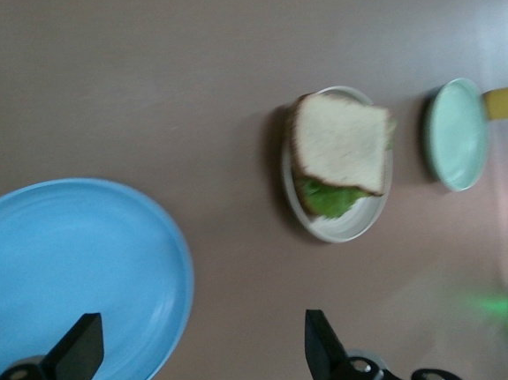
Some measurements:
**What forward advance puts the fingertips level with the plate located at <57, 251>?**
around 11.6 centimetres

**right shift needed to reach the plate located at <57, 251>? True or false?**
false

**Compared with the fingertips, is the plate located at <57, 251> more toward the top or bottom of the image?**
top

